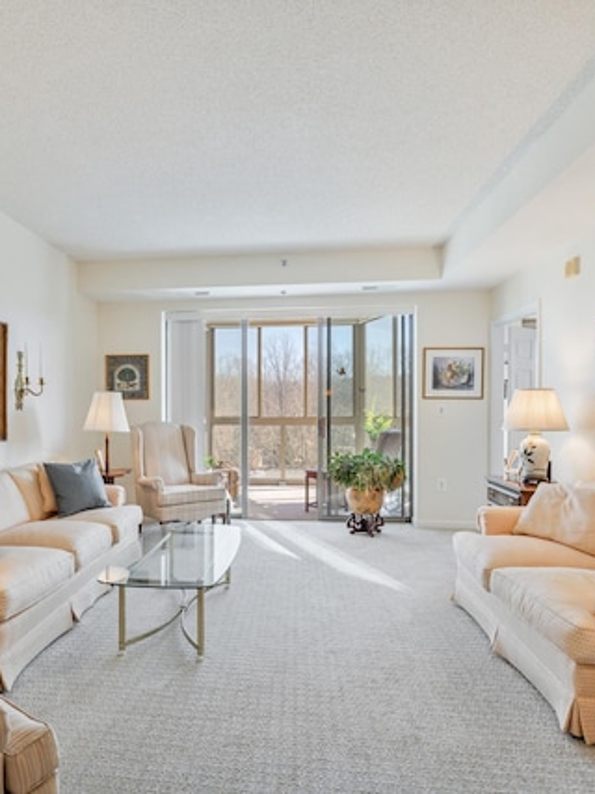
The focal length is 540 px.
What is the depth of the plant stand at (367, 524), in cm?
532.6
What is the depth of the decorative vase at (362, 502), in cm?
530.1
